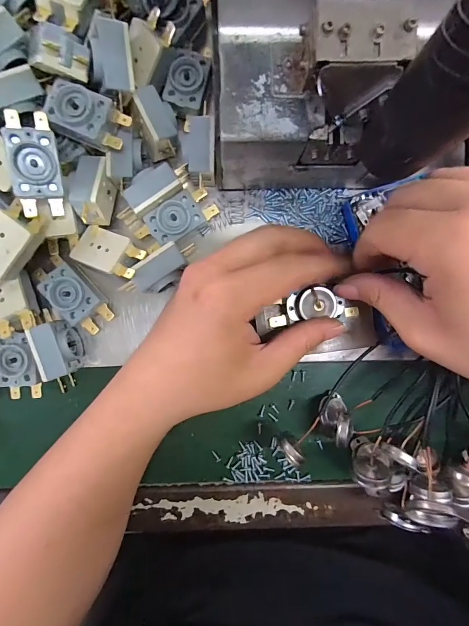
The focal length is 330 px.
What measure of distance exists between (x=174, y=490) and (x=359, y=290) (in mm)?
211

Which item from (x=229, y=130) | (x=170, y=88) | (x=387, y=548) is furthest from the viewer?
(x=387, y=548)

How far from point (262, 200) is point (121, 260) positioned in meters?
0.11

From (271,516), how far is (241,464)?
5.0cm

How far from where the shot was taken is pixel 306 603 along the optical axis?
229mm

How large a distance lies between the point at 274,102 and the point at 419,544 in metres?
0.32

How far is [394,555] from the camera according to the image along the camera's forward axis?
0.25 m

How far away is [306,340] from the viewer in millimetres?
198

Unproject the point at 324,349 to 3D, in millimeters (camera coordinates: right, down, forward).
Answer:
(60, 25, 221)

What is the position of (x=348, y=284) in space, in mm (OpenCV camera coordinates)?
(67, -17, 197)

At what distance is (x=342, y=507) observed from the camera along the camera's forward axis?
27.1cm

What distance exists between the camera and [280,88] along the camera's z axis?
0.16 metres

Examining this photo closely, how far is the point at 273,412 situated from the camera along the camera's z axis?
269 millimetres

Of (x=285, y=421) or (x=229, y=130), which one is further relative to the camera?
(x=285, y=421)

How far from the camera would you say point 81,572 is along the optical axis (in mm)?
225

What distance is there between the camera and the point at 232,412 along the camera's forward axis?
0.27m

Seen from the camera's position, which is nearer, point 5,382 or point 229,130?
point 229,130

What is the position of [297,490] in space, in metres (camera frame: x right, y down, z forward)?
(0.052, 0.146, 0.272)

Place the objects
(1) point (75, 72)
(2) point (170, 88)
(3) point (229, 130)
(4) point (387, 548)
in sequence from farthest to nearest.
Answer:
(4) point (387, 548) > (2) point (170, 88) > (1) point (75, 72) > (3) point (229, 130)

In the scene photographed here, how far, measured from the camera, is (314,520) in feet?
0.89

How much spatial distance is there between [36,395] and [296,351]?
0.19 metres

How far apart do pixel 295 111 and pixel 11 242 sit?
0.18m

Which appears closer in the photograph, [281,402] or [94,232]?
[94,232]
